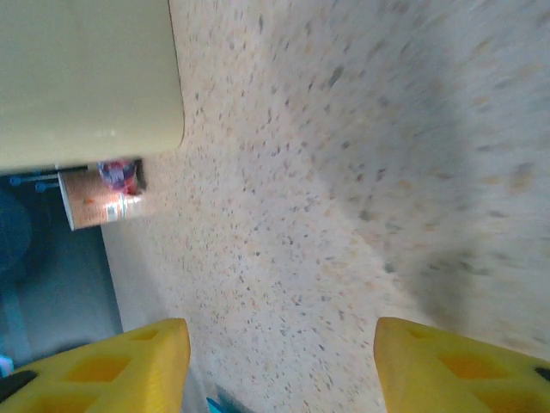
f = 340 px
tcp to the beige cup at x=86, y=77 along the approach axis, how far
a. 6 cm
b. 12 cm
b
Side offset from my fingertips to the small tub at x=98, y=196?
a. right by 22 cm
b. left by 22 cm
b
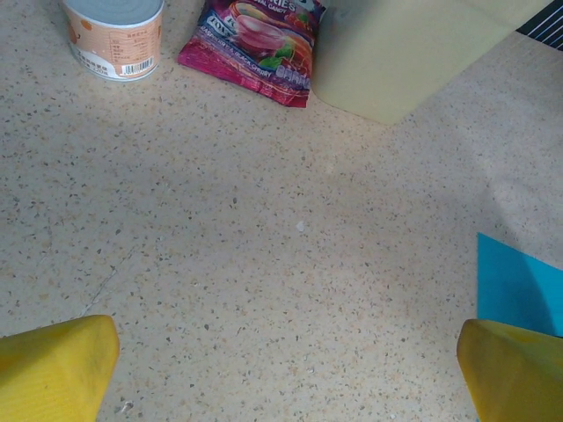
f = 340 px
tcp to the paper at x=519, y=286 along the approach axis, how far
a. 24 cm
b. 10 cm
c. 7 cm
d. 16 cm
a
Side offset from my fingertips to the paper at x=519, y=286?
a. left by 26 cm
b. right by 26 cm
b
